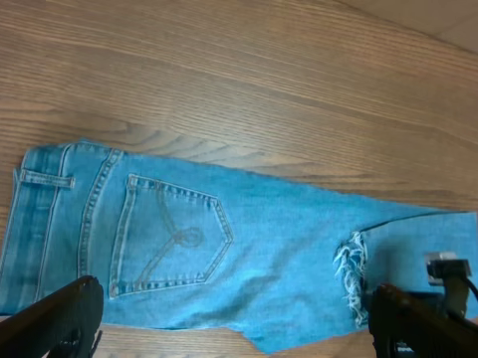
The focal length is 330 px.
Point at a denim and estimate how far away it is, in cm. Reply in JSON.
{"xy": [218, 247], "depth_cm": 43.7}
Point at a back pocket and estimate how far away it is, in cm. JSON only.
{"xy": [173, 237], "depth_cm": 42.0}
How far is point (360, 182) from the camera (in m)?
0.509
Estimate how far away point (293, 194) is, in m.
0.470
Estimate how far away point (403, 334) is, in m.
0.078
